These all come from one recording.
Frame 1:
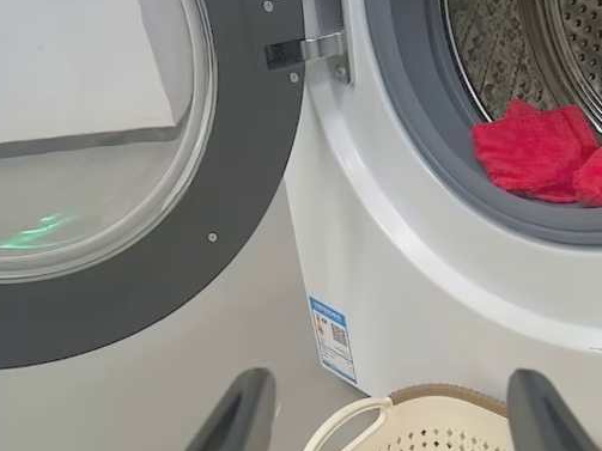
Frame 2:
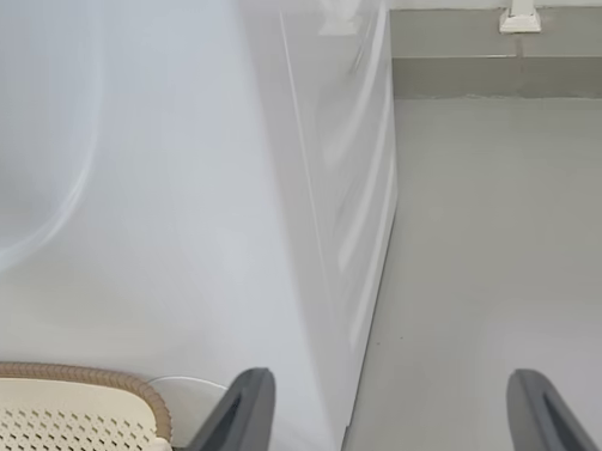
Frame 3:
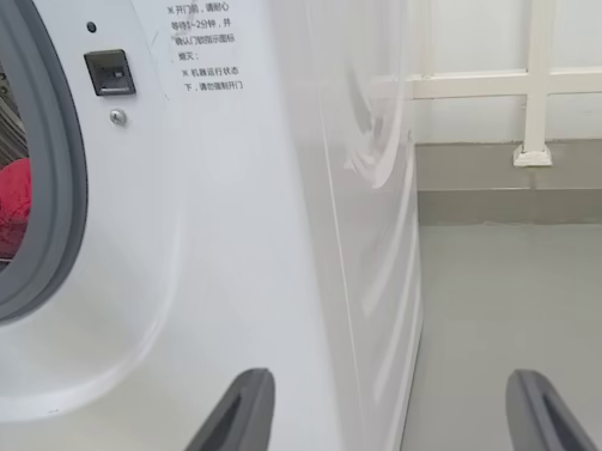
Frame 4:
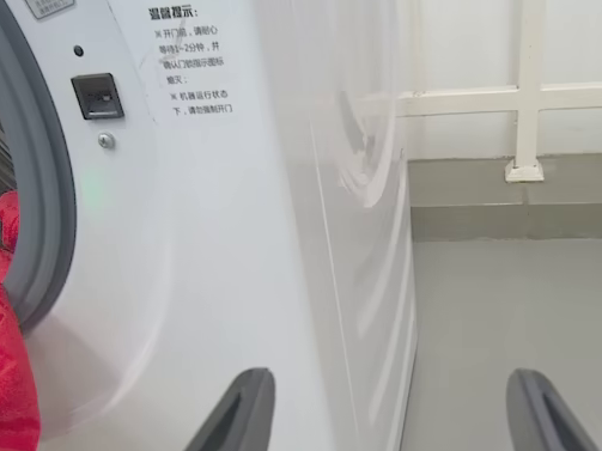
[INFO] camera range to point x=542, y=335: 0.74m
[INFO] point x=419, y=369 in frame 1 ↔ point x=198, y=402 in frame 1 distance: 0.30m
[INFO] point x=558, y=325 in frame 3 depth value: 0.73m
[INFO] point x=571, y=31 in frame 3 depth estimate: 0.98m
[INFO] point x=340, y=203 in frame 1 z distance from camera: 0.56m
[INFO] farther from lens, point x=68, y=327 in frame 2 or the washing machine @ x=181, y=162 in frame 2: Point x=68, y=327 in frame 2
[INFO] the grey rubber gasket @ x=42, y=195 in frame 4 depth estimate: 0.34m
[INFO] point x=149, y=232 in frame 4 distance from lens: 0.33m
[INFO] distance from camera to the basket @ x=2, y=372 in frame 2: 0.47m
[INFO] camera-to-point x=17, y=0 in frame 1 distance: 0.39m
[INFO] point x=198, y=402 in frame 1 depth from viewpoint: 0.73m
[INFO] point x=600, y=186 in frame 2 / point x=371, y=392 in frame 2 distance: 0.42m
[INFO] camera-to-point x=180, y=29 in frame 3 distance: 0.27m
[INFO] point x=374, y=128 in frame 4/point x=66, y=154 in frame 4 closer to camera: Point x=66, y=154 in frame 4
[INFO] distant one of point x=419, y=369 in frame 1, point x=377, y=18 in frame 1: Point x=419, y=369 in frame 1
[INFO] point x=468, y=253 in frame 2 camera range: 0.67m
